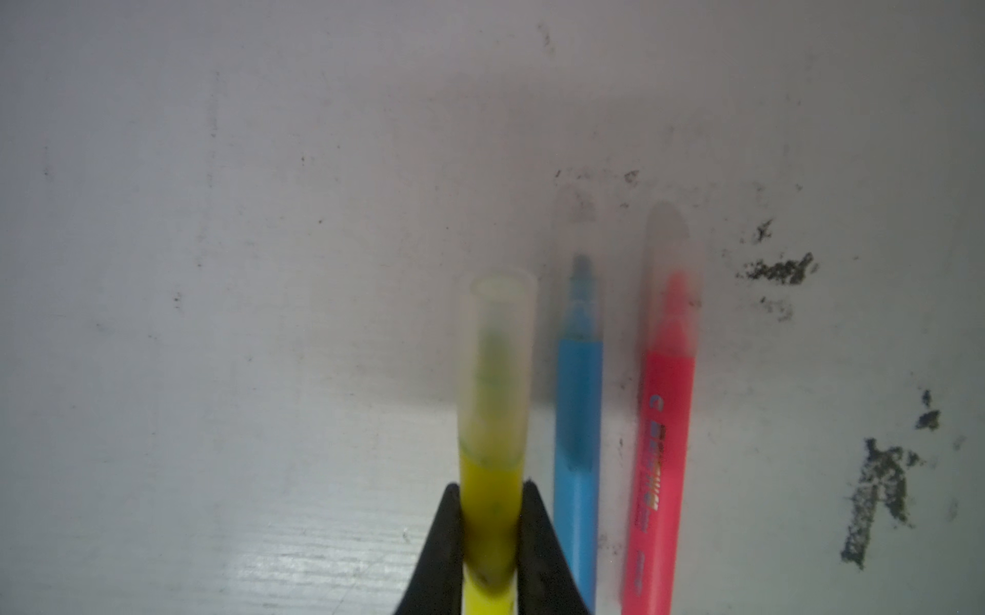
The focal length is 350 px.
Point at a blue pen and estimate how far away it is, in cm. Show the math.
Position in the image: (578, 405)
Edge pixels: (556, 401), (601, 402)
Size in pixels = sqrt((601 - 556)^2 + (402 - 401)^2) = 45 px
Physical size ≈ 1.4 cm
Depth = focal length * physical size / size in pixels = 350 * 1.4 / 45 = 10.9 cm
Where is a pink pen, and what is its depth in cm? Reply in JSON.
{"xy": [664, 426], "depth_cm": 11.4}
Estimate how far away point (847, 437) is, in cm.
13.0
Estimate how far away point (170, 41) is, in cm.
11.3
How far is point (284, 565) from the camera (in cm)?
12.3
